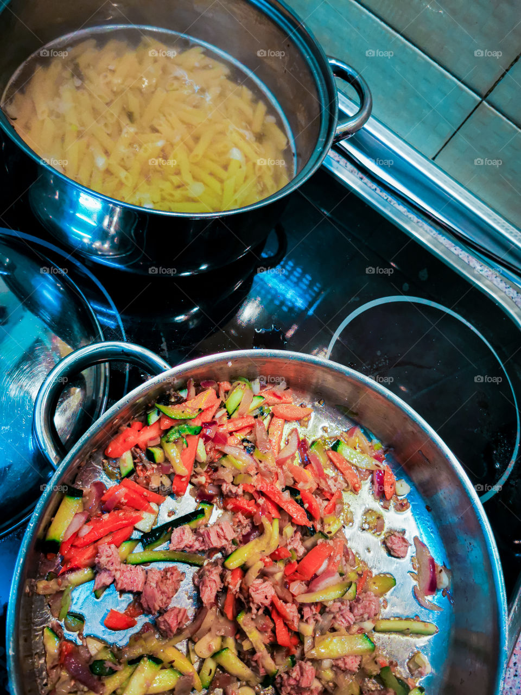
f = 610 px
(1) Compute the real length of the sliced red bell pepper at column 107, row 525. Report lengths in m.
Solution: 0.044 m
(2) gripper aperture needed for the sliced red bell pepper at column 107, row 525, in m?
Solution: 0.010 m
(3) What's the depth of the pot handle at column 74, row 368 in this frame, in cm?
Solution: 35.1 cm
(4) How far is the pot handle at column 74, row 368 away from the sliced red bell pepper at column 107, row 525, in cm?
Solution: 9.6 cm
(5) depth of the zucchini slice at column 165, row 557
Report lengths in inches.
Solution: 14.3 in
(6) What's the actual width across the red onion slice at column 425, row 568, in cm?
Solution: 1.2 cm
